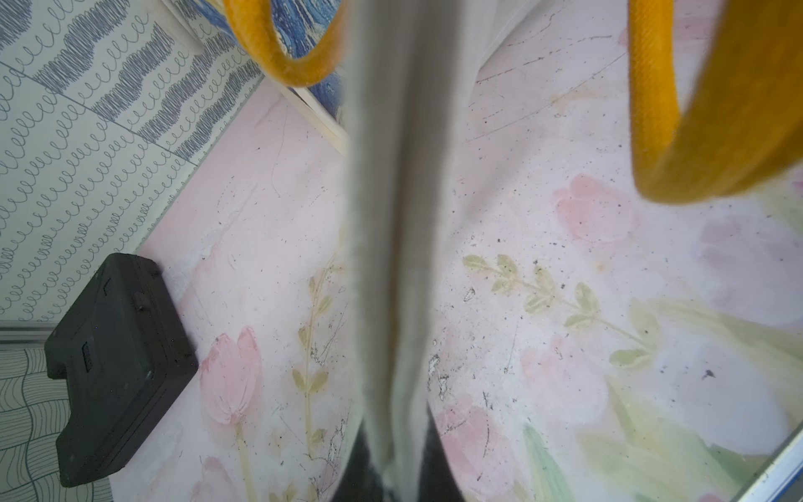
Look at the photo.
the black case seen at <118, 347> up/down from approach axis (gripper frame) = down by 18.5 centimeters
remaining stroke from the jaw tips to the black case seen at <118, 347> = 20.2 centimeters
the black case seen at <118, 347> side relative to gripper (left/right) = left
